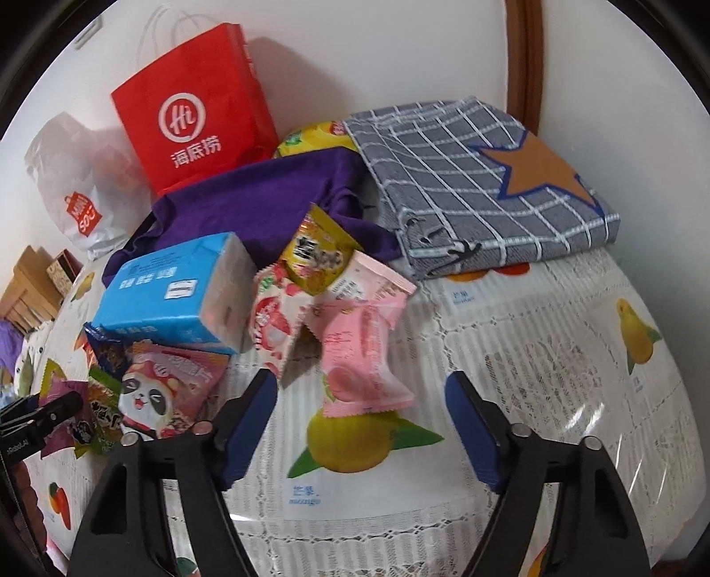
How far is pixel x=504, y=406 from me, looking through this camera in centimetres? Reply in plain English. It's 13.9 centimeters away.
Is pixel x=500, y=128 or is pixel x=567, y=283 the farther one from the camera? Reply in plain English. The more distant is pixel x=500, y=128.
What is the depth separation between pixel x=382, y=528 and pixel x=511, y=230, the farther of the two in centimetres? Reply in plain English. Just about 9.2 centimeters.
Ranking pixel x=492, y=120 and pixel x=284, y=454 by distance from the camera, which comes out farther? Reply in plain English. Pixel x=492, y=120.
